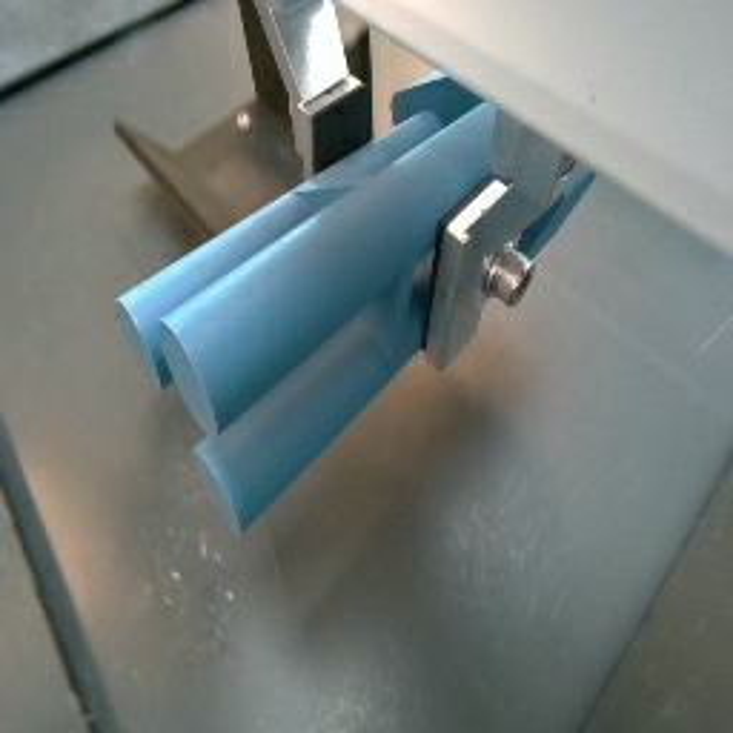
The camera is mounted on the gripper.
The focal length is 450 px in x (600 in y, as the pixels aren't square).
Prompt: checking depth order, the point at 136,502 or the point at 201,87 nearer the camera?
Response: the point at 136,502

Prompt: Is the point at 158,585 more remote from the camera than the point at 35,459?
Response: no

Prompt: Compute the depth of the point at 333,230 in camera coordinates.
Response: roughly 10.5 cm

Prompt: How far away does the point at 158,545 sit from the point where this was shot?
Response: roughly 18.7 cm

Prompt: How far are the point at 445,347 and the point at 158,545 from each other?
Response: roughly 13.5 cm

